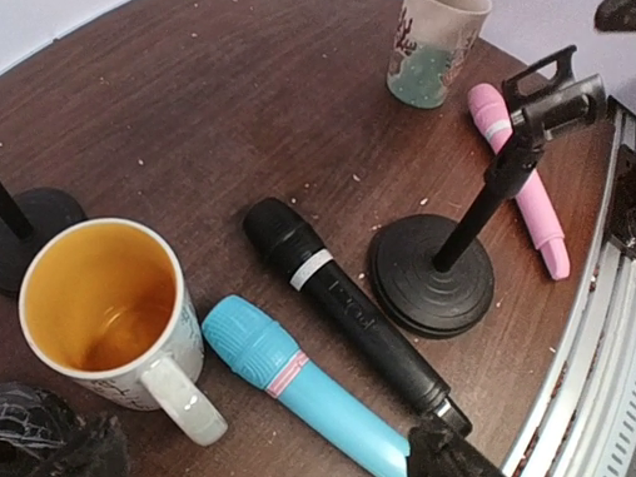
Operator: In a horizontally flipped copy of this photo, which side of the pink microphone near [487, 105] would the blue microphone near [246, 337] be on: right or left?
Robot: right
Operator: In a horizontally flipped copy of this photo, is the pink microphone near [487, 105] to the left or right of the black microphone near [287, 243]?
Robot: left
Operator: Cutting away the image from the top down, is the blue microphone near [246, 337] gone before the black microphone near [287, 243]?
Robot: no
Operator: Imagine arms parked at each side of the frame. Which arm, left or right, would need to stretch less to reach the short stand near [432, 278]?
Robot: right
